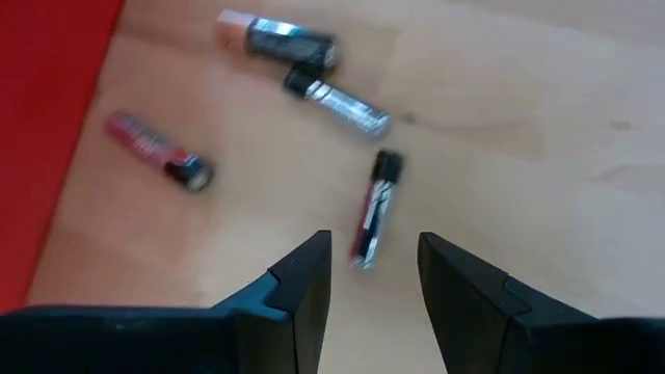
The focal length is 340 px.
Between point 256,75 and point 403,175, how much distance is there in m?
0.075

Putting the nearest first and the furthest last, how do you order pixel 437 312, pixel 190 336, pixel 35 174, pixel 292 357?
pixel 190 336, pixel 292 357, pixel 437 312, pixel 35 174

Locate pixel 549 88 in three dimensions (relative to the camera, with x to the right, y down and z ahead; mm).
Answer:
(75, -36, 118)

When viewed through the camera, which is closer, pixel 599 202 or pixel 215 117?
pixel 599 202

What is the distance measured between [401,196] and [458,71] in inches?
2.02

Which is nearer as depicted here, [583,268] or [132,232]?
[583,268]

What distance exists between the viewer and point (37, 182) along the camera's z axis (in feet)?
0.485

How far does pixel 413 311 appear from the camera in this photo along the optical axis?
12.5cm

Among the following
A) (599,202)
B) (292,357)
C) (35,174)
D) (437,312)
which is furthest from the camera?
(35,174)

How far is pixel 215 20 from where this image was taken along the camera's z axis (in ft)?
0.487

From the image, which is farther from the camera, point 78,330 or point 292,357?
point 292,357

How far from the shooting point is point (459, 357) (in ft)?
0.251

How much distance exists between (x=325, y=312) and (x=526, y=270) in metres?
0.072

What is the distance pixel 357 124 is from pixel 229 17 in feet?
0.233

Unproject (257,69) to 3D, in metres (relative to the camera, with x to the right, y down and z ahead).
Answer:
(-0.033, -0.052, 0.143)

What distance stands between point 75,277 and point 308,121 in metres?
0.136

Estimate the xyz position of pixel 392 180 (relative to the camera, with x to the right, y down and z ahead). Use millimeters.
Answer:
(21, -4, 124)

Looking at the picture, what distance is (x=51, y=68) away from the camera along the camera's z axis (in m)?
0.136

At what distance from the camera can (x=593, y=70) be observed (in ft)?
0.376

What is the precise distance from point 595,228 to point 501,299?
7.6cm

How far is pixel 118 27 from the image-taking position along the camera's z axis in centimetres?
16.0

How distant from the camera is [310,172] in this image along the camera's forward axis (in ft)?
0.445

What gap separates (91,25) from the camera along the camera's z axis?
0.478 ft
